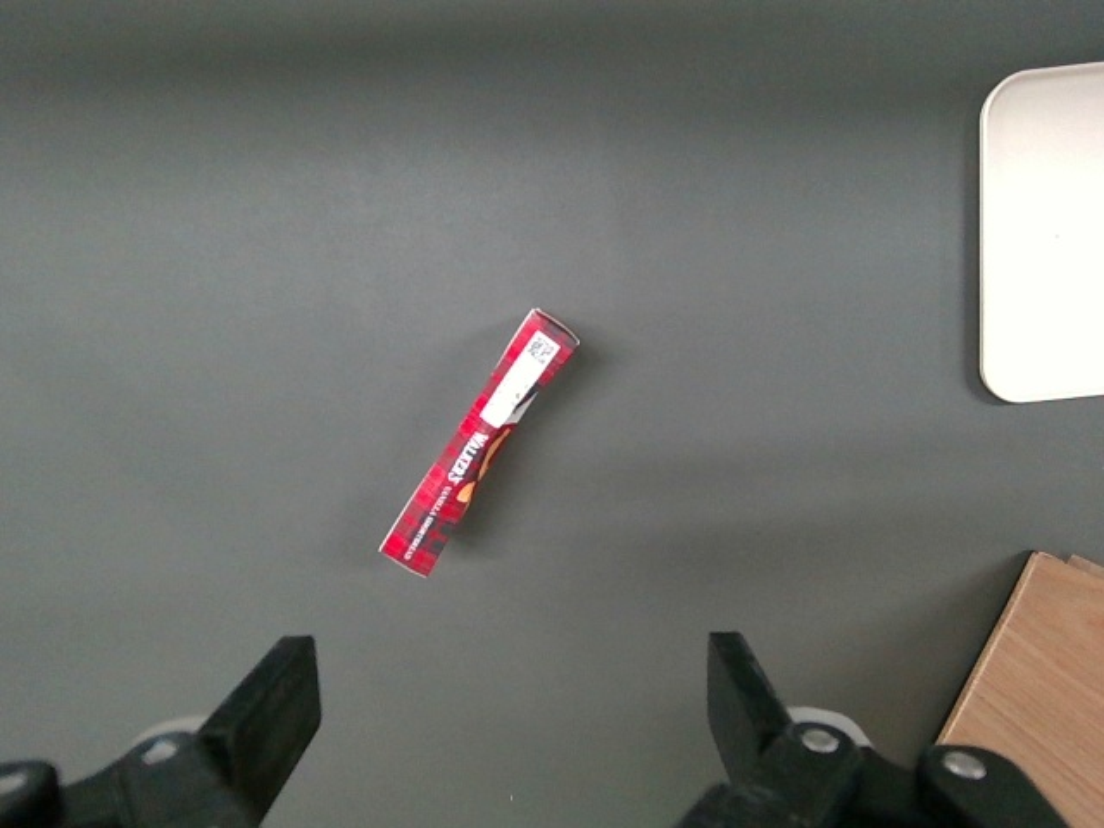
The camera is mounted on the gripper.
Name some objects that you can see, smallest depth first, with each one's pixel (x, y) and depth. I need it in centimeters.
red plaid box: [540, 345]; 47.4 cm
white plastic tray: [1042, 133]; 52.7 cm

